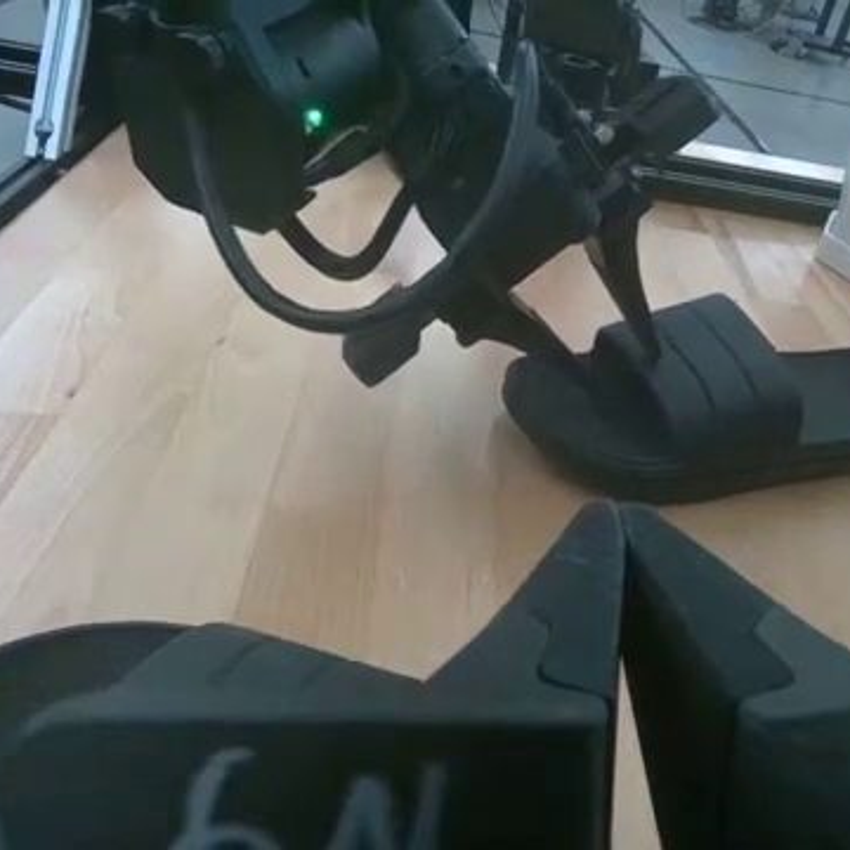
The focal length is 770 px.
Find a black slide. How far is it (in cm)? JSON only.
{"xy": [742, 416], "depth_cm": 34.9}
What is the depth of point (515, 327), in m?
0.330
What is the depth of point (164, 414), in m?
0.345
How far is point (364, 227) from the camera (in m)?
0.530
